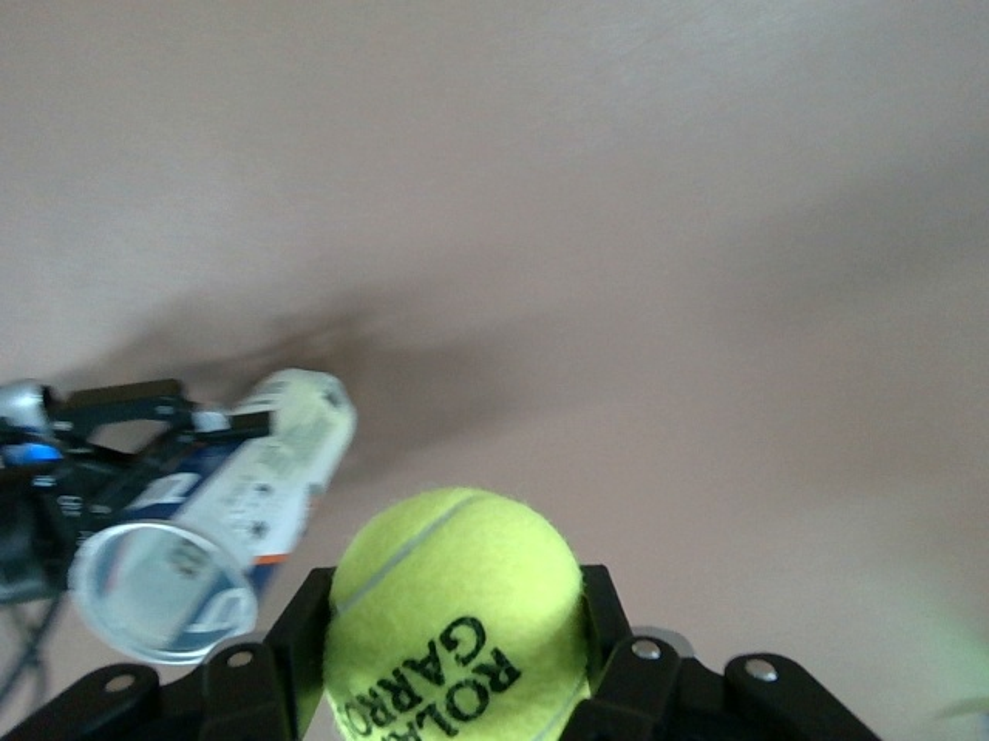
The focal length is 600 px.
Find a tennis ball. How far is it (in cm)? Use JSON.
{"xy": [455, 633], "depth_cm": 12.0}
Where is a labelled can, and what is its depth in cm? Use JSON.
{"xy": [166, 582], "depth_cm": 31.1}
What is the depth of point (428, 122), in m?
0.38
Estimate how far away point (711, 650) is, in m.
0.53
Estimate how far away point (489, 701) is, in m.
0.12
